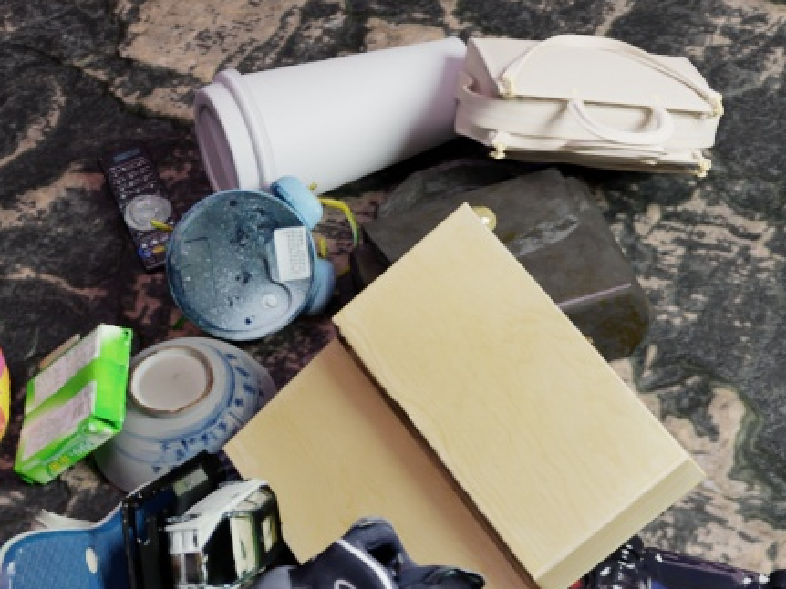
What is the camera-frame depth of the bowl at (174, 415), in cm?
127.2
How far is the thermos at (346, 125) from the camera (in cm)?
139.1
